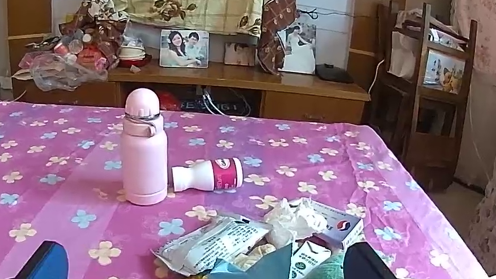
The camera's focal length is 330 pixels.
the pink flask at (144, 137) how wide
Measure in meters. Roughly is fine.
roughly 0.06 meters
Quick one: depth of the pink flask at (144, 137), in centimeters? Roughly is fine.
I'd estimate 44 centimeters.
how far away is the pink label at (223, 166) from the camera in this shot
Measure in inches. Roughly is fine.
20 inches.
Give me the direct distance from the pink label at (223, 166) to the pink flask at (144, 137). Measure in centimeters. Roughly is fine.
My estimate is 14 centimeters.
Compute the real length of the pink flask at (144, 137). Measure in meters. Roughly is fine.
I make the pink flask at (144, 137) about 0.17 meters.
